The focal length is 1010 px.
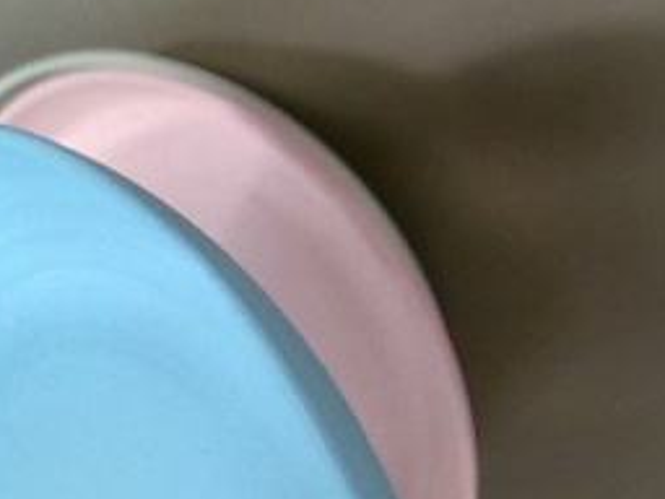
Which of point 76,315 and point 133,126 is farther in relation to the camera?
point 133,126

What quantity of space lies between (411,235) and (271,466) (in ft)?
0.384

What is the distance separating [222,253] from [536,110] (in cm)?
13.0

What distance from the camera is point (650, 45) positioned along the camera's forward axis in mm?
244

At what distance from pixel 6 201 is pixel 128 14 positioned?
0.131m

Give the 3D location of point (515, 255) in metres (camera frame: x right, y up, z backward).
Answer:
(0.050, -0.002, -0.275)

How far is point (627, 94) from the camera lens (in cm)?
24.9

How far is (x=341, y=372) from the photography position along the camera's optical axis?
279 mm

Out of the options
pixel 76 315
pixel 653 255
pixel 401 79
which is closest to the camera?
pixel 76 315

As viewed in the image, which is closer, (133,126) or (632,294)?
(632,294)

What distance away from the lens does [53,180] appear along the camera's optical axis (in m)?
0.193

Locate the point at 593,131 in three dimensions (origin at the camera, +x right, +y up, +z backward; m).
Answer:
(0.067, 0.030, -0.256)

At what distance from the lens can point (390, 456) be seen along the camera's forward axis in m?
0.276

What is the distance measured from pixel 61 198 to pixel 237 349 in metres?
0.043

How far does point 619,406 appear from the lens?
276 mm

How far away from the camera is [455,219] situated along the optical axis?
28.1cm

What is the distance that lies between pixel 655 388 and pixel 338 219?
3.88 inches

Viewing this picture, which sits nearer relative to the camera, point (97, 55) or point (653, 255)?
point (653, 255)

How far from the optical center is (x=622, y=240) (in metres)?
0.259

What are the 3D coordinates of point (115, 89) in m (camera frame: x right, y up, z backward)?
(-0.057, 0.043, -0.297)

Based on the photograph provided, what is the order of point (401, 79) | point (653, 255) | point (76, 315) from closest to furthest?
point (76, 315) → point (653, 255) → point (401, 79)

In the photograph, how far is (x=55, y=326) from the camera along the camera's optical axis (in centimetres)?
21.1

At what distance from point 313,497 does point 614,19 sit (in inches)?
5.57
